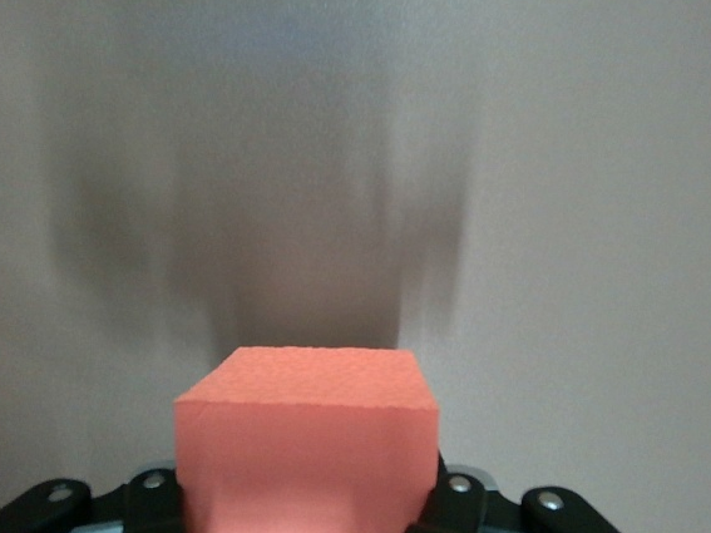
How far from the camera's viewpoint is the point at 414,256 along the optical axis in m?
0.179

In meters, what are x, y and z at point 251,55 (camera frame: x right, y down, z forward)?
(-0.034, -0.069, 0.159)

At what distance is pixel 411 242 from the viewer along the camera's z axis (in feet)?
0.582

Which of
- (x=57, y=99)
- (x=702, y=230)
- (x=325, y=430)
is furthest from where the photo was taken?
(x=702, y=230)

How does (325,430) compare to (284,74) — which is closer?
(325,430)

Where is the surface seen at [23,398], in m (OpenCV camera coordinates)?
(-0.125, 0.049, 0.179)

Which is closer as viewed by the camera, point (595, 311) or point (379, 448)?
point (379, 448)

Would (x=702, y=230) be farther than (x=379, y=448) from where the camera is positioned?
Yes

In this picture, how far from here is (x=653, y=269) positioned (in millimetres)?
187

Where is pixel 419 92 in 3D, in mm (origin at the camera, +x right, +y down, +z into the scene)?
(22, -59, 165)

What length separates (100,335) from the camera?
176 mm

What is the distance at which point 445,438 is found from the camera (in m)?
0.197

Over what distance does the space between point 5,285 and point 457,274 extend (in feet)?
0.532

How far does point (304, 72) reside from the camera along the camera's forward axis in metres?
0.161

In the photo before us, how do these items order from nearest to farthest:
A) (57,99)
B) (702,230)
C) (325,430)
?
(325,430) < (57,99) < (702,230)

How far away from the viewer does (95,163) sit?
6.39 inches

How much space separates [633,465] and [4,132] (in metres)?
0.273

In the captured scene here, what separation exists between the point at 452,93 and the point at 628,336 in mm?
119

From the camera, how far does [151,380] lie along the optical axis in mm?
182

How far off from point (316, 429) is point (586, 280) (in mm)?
130

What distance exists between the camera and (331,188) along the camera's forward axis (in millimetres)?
171

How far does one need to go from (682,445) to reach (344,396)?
0.589ft

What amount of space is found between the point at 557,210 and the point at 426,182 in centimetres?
5.0
